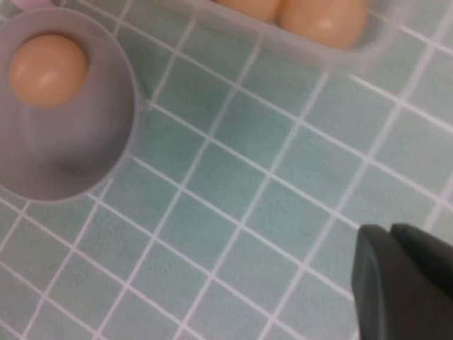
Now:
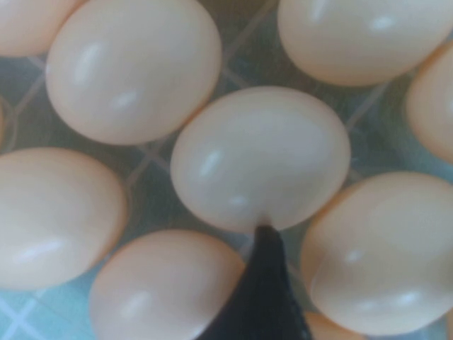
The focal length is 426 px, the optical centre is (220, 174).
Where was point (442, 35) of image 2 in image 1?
out of view
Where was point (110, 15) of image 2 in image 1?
out of view
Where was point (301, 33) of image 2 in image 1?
out of view
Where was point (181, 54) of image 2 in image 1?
out of view
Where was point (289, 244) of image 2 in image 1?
on the gripper
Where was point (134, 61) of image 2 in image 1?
out of view
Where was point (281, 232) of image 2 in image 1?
on the gripper
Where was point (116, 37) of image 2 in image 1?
out of view
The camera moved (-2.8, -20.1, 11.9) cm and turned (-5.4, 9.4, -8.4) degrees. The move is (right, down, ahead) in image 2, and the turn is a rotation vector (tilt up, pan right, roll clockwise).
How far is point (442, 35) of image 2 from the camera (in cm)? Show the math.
In image 1: out of view, so can't triangulate
Depth by eye ≈ 11.5 cm
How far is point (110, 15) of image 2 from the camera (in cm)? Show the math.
In image 1: out of view, so can't triangulate
Depth by eye ≈ 11.5 cm
